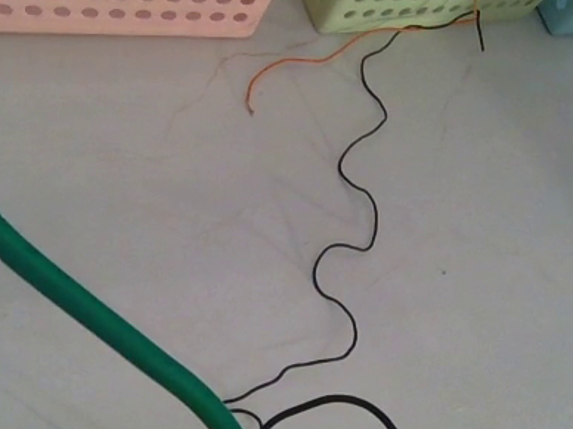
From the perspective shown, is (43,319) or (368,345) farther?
(368,345)

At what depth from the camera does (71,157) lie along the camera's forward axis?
1.020ft

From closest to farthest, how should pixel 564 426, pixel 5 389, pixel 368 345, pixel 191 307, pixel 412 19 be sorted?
pixel 5 389 < pixel 191 307 < pixel 368 345 < pixel 564 426 < pixel 412 19

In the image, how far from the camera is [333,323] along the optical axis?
0.33 meters

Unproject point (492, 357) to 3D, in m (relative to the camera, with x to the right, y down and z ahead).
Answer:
(0.125, 0.087, 0.352)

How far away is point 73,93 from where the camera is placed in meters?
0.33

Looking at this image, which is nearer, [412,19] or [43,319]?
[43,319]

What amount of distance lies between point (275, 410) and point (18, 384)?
0.414 ft

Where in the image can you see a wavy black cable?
[358, 187]

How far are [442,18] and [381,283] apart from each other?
0.687 feet

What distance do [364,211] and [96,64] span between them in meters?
0.18

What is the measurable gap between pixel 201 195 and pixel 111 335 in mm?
270

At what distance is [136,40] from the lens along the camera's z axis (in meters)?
0.35

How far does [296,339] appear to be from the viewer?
314 mm

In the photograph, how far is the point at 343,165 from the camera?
36.9cm

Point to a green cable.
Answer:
[12, 252]

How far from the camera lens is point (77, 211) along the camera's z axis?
30.0 centimetres

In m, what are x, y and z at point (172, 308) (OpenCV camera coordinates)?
(-0.060, 0.049, 0.297)

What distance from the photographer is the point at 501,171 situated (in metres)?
0.41
